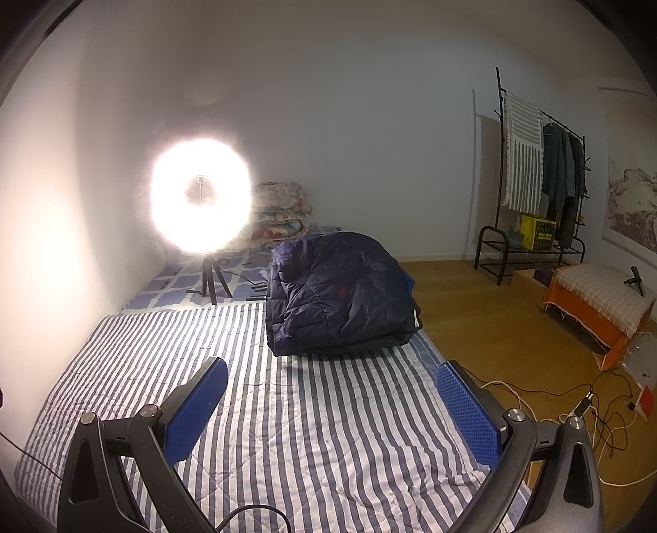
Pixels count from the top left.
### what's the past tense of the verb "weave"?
the past tense of "weave" is usually "wove".

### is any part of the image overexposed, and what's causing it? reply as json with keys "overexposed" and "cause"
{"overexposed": true, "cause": "bright ring light"}

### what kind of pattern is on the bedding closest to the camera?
dark and white stripes

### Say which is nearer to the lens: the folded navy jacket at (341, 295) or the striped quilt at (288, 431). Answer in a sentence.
Checking the folded navy jacket at (341, 295) against the striped quilt at (288, 431), the one with less depth is the striped quilt.

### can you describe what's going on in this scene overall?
it's a bedroom with a bed where a dark puffy item sits in front of a glowing ring light on a small tripod. clothes hang on a black rack against the far wall, and cables are spread over the wood-look floor. two gripper arms with blue pads reach in from the bottom of the view.

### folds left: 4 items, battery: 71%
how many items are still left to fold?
there are 4 items left to fold.

